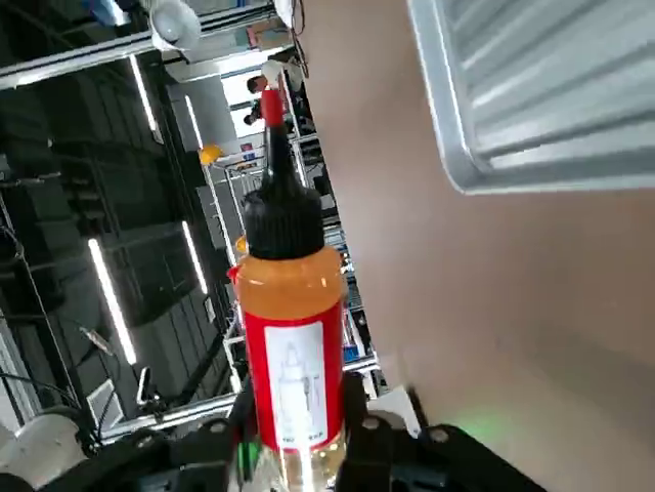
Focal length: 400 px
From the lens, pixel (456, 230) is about 0.286 m away.
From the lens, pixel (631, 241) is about 0.131 m away.
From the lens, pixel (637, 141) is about 0.112 m away.
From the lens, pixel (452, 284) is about 0.329 m away.
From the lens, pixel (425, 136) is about 0.300 m away.
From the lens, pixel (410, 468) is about 0.097 m away.
